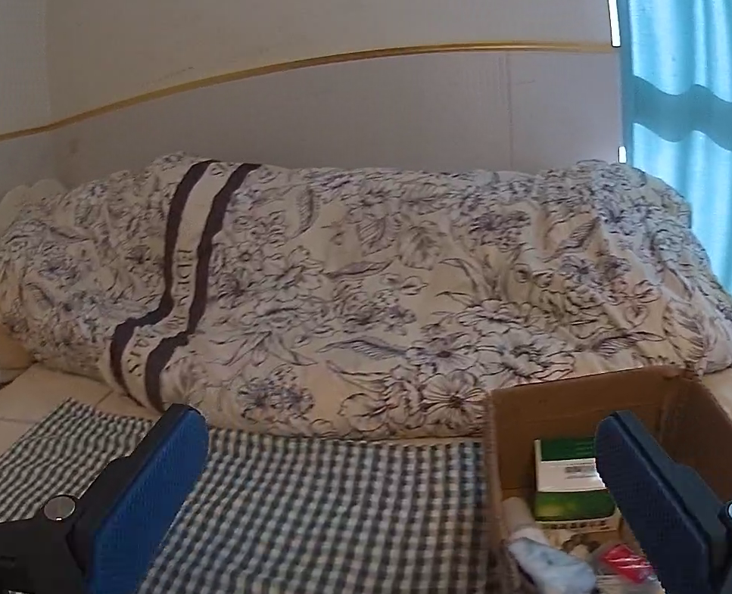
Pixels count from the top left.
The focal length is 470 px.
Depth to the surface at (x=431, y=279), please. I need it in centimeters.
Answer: The surface at (x=431, y=279) sits about 77.9 centimeters away.
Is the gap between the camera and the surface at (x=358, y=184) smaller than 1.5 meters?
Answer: yes
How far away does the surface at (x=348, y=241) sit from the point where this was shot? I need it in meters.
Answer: It's roughly 0.892 meters from the lens.
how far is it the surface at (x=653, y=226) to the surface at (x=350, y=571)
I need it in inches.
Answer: 29.4 inches or so.
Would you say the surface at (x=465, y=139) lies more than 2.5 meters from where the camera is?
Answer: no
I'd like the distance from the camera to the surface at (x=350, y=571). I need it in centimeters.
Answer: 42.9 centimeters, roughly.
